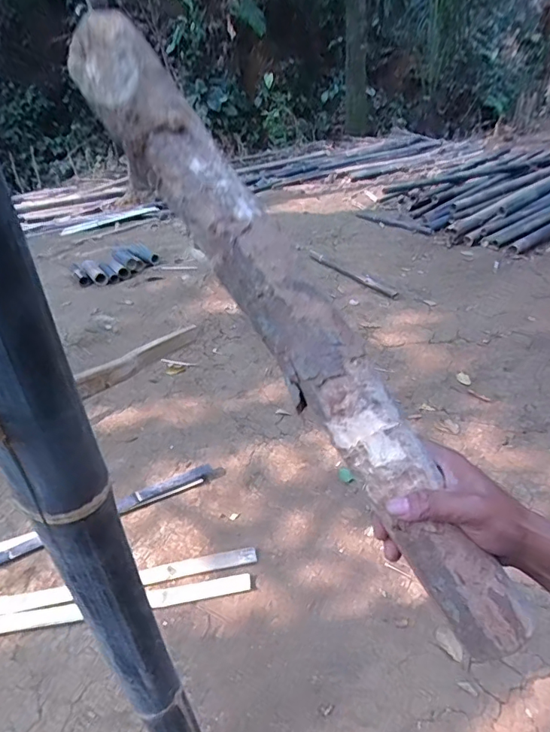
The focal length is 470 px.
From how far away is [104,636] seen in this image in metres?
0.65

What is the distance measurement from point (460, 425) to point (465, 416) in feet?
0.18

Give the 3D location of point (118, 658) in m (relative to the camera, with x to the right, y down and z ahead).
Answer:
(-0.235, 0.441, 0.692)

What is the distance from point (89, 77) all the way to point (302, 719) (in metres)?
1.45

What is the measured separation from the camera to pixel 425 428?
2.09 meters

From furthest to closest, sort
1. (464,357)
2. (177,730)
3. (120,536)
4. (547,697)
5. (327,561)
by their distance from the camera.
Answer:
1. (464,357)
2. (327,561)
3. (547,697)
4. (177,730)
5. (120,536)

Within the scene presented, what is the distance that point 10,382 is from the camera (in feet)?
1.37

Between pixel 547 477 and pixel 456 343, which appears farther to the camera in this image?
pixel 456 343

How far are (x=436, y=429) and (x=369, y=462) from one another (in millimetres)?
1869

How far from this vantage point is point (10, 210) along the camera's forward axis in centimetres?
37.6

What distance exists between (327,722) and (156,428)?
1361mm

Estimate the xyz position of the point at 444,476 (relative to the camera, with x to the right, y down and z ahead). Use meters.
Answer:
(0.131, 0.086, 0.354)

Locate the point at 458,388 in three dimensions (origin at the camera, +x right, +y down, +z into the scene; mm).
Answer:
(897, 115, 2263)

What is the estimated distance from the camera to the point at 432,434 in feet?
6.77

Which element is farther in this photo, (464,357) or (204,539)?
(464,357)

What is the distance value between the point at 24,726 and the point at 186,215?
5.082ft

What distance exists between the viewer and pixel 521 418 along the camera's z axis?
2.06 metres

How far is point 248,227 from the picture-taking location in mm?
368

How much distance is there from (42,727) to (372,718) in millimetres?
905

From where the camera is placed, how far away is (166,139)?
1.255ft

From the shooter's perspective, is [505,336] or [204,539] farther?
[505,336]

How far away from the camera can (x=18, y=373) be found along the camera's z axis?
416 millimetres

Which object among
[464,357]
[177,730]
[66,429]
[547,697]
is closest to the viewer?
[66,429]
